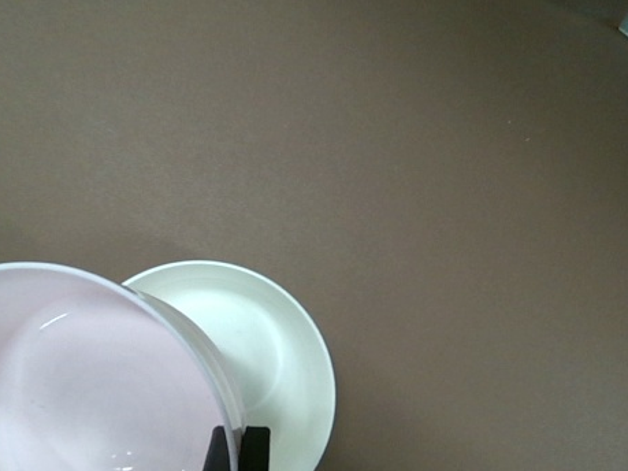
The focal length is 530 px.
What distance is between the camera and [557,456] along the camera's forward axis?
292 millimetres

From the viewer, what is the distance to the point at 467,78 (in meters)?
0.305

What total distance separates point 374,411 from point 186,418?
136 millimetres

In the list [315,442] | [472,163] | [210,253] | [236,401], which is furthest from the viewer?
[472,163]

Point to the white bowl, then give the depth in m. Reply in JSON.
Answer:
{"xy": [259, 341], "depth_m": 0.262}

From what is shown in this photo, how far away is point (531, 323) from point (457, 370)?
0.049 meters

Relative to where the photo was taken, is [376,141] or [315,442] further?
[376,141]

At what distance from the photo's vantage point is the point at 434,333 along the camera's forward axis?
0.289 meters

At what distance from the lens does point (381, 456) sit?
27.9 centimetres

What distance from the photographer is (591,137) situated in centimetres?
31.0

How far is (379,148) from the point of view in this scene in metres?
0.295

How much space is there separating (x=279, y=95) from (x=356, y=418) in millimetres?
178

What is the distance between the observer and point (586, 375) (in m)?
0.298

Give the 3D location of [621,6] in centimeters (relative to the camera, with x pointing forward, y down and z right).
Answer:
(31.8, -13.0, 17.4)

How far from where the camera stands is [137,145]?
0.278 metres

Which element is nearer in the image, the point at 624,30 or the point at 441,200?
the point at 441,200

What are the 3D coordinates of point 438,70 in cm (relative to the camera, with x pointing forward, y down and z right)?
(30.3, -9.1, 6.9)

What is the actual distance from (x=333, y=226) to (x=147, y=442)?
0.153 metres
